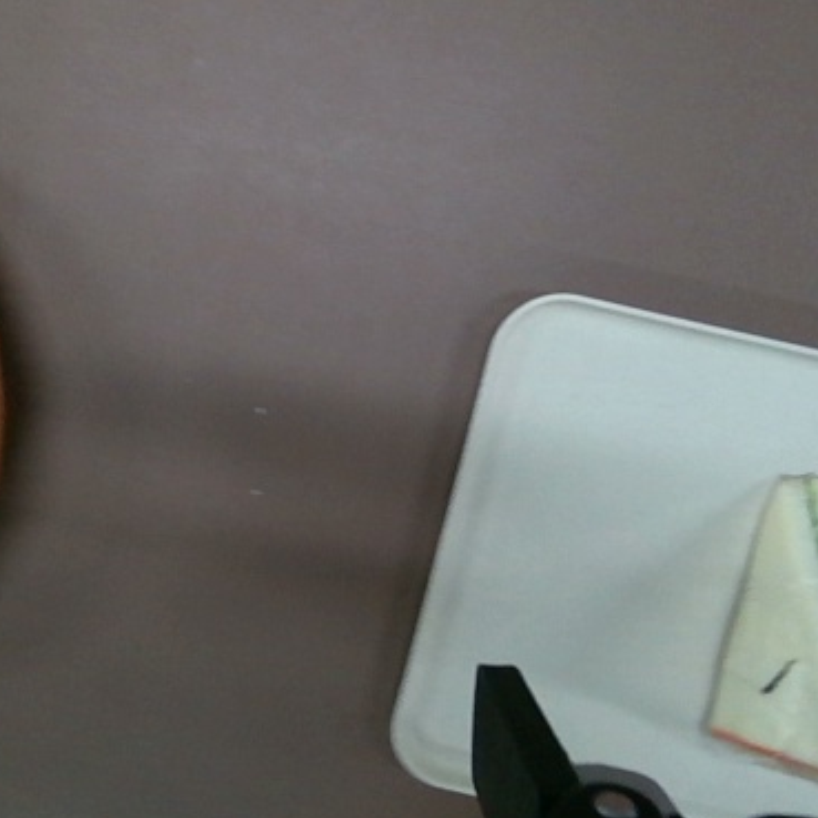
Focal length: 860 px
Operator: Ignoring left-right and up-down, how far ahead of the fingers along the approach axis is the tray near <575, 522>? [centimeters] No need to be exact. Spell it out.
Robot: Twenty-six centimetres
Operator: To center the gripper on the tray near <575, 522>, go left or right?
Robot: Right
